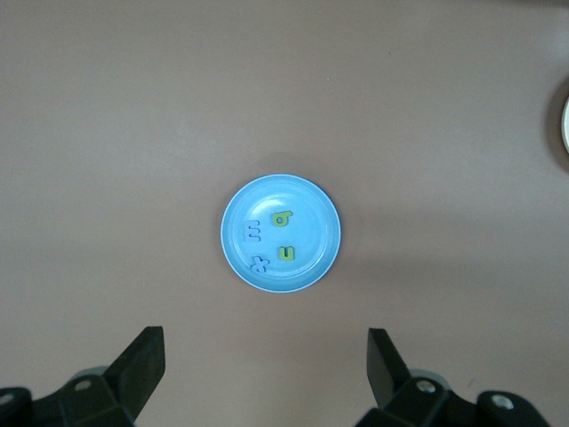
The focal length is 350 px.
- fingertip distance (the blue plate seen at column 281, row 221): 17.1 in.
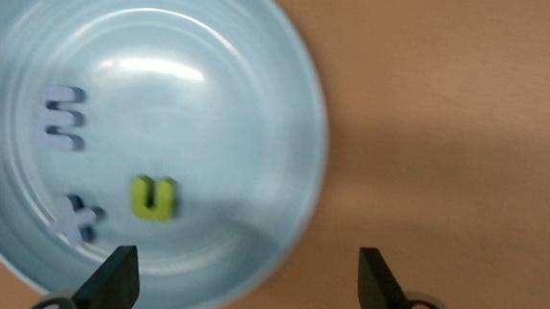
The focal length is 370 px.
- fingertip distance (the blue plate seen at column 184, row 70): 4.4 in.
